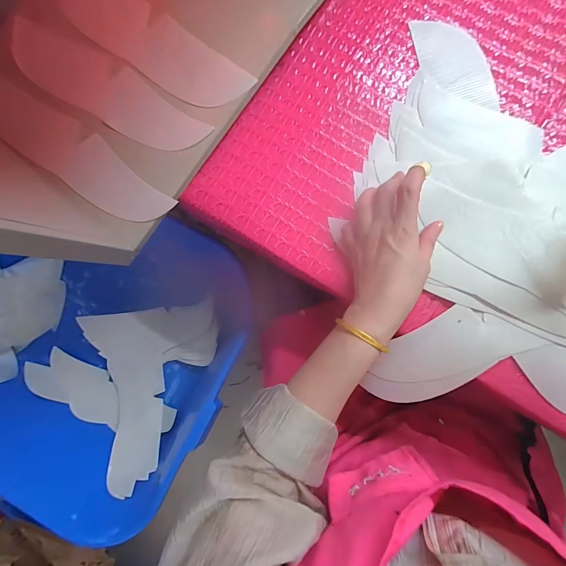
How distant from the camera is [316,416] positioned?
10.28 inches

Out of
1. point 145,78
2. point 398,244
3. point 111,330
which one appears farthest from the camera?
point 111,330

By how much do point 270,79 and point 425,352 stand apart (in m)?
0.329

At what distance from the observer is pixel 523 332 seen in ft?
0.904

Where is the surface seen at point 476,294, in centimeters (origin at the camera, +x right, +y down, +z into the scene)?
(18.6, 1.1, 28.2)

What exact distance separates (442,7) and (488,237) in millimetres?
247

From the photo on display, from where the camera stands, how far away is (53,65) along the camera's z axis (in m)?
0.346

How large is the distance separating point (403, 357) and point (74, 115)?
44.0cm

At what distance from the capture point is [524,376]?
11.02 inches

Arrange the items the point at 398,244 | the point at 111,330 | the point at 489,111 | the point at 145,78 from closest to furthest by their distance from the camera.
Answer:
the point at 398,244
the point at 489,111
the point at 145,78
the point at 111,330

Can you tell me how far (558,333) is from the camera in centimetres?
26.8

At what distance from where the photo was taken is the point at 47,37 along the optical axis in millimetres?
347

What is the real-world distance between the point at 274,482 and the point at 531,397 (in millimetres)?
253

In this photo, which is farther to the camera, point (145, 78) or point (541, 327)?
point (145, 78)

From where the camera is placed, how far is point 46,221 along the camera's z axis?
29.2 cm

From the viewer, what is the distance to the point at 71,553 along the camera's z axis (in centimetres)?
103.0

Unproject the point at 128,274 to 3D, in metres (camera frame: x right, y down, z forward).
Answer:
(-0.333, -0.020, 0.682)

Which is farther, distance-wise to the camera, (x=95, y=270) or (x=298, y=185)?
(x=95, y=270)

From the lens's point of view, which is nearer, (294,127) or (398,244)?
(398,244)

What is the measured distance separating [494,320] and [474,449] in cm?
20.9

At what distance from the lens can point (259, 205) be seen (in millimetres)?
323

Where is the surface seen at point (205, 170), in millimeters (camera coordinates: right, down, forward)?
(-83, -123, 337)

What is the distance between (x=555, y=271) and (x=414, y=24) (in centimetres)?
28.5
